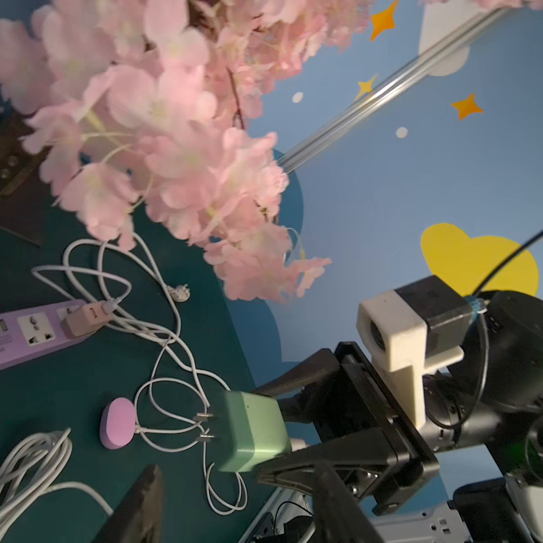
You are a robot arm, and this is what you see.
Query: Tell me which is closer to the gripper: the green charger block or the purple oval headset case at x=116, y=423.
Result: The green charger block is the nearer one.
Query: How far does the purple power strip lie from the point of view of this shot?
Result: It's 31.4 centimetres away.
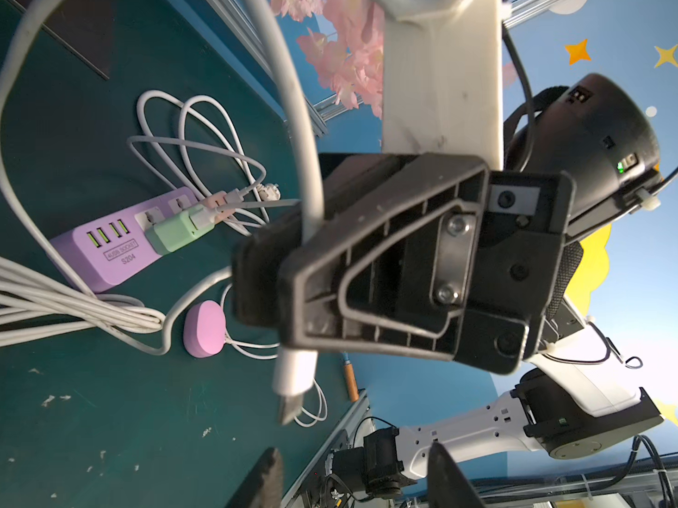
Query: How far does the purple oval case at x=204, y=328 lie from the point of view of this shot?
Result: It's 33.1 centimetres away.
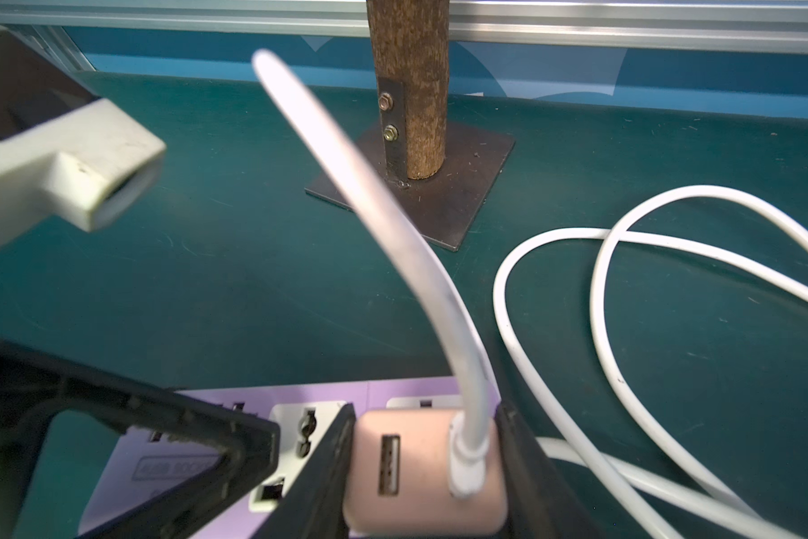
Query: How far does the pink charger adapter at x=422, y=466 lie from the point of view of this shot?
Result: It's 7.3 centimetres away.
